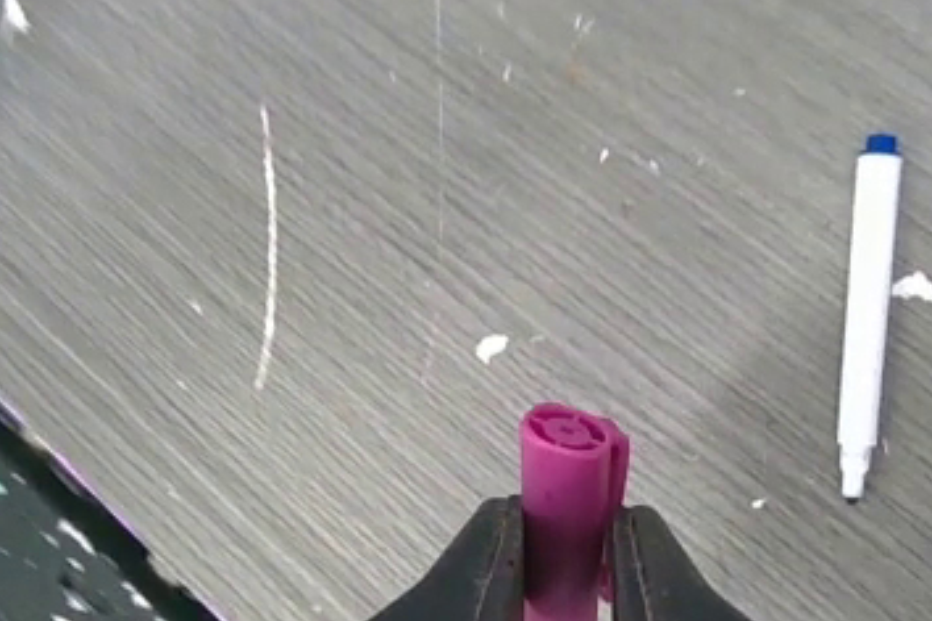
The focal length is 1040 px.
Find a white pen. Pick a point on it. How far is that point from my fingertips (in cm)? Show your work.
Where the fingertips would meet: pixel (568, 525), depth ≈ 14.9 cm
White pen: pixel (880, 164), depth ≈ 23.3 cm
Forward = object depth − fingertip depth = 23.3 − 14.9 = 8.4 cm
Right of the fingertips ≈ 6.9 cm
Down from the fingertips ≈ -7.1 cm
Straight-line distance = √(forward² + right² + down²) = √(8.4² + 6.9² + (-7.1)²) = 13.0 cm
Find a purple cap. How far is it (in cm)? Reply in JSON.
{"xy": [572, 448], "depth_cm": 13.1}
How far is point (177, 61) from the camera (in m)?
0.299
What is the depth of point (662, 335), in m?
0.259
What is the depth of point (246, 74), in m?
0.292
